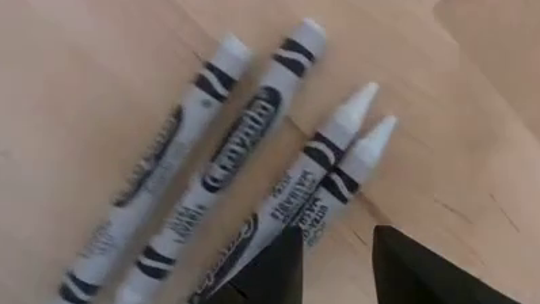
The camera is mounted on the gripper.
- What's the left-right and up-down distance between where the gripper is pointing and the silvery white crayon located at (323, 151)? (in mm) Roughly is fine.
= 5 to the left; 20 up
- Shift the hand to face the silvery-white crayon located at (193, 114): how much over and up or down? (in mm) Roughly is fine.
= 38 to the left; 29 up
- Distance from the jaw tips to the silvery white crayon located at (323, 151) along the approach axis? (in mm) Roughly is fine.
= 9
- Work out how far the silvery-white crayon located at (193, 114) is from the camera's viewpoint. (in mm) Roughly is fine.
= 109
